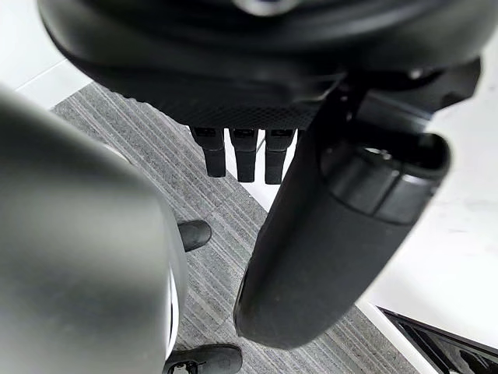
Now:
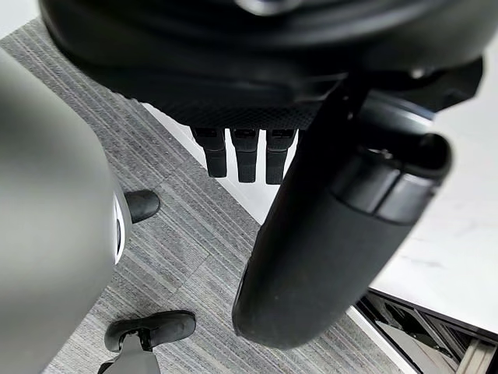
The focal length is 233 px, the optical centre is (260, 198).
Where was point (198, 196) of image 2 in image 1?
[246, 225]
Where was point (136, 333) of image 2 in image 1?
[184, 367]
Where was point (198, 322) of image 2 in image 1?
[244, 359]
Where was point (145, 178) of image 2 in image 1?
[198, 207]
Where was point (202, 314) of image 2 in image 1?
[248, 350]
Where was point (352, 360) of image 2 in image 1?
out of view
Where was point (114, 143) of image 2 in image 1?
[173, 175]
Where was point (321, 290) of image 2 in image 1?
on the gripper
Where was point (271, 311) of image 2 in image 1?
on the gripper
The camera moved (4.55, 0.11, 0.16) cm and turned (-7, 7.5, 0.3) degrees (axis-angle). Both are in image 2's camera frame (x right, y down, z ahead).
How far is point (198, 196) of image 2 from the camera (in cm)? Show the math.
Same point in image 1: (246, 225)
Lens distortion: small
Corrected for the turn = (246, 225) rotated by (7, -7.5, -0.3) degrees = (215, 197)
Shift in x = 215 - 198 = 17 px
Pixels from centre = 215 - 260 = -45 px
Depth = (focal length * move right - pixels from centre * move ahead) / shift = (233 * 4.55 - (-45) * 0.16) / 17 = (1060.15 - (-7.2)) / 17 = 1067.35 / 17 = 62.8 cm
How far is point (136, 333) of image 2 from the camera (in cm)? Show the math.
Same point in image 1: (184, 367)
Lens distortion: small
Corrected for the turn = (184, 367) rotated by (7, -7.5, -0.3) degrees = (157, 334)
Shift in x = 157 - 136 = 21 px
Pixels from centre = 157 - 260 = -103 px
Depth = (focal length * move right - pixels from centre * move ahead) / shift = (233 * 4.55 - (-103) * 0.16) / 21 = (1060.15 - (-16.48)) / 21 = 1076.63 / 21 = 51.3 cm
